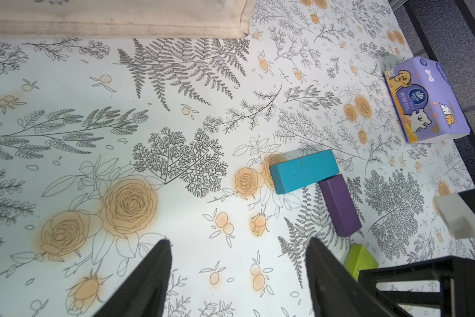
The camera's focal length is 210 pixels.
If the hand keeps moving straight where it points, how far until the fingertips are level with the purple tissue pack at 431,116?
Answer: 25.4 centimeters
The purple tissue pack at 431,116 sits on which side of the fingers, left or right?
Answer: Right
